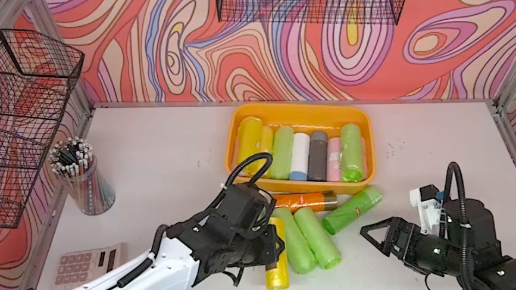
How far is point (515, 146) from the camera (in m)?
1.186
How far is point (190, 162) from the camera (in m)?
1.107
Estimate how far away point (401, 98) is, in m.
1.251
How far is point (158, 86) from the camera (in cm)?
121.2
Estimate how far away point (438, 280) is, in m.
0.711
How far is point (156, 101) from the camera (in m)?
1.258
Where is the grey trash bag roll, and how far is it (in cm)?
(318, 143), 108.7 cm
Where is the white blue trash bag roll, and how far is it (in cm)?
(300, 168), 104.3 cm
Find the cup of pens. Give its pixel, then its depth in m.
(75, 165), 0.872 m
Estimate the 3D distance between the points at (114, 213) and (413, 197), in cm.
66.0
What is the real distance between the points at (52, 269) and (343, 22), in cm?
86.6
